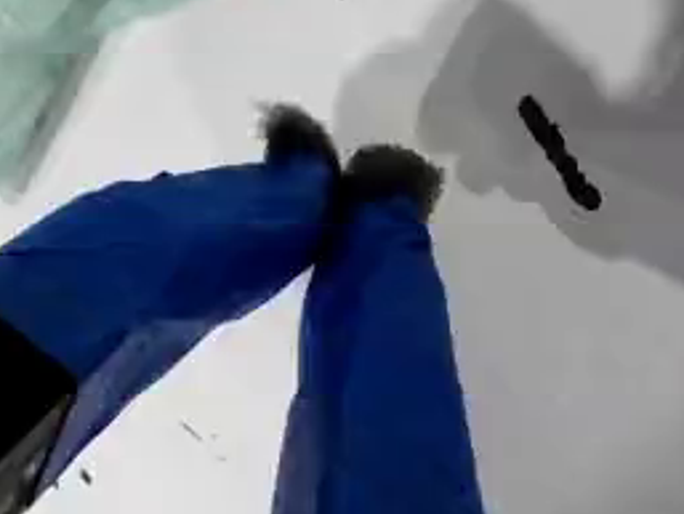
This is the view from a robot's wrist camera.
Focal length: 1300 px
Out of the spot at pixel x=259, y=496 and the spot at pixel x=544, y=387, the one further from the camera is the spot at pixel x=259, y=496.
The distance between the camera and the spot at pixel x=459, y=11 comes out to 180 mm.
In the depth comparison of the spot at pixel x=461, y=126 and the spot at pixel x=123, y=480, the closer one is the spot at pixel x=461, y=126.
